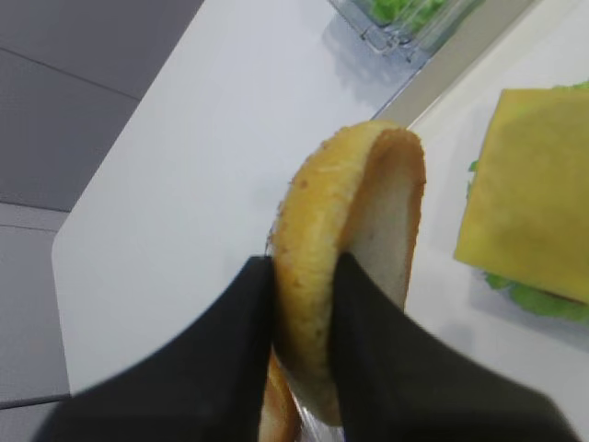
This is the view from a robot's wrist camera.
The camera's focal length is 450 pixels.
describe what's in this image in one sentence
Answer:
A dark, blurry gripper holds a piece of bread over a white surface, with a yellow square slice on green leaves at the right and more green in a container at the top.
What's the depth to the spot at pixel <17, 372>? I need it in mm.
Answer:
691 millimeters.
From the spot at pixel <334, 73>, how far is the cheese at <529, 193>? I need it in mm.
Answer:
213 millimeters.
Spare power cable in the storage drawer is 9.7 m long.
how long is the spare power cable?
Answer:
The spare power cable is 9.7 m long.
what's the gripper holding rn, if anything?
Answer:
a piece of bread or bun
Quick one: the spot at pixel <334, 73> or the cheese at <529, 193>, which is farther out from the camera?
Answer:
The spot at pixel <334, 73>.
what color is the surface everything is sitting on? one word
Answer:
White
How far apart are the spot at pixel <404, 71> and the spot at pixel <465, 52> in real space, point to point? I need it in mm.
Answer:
50 millimeters.
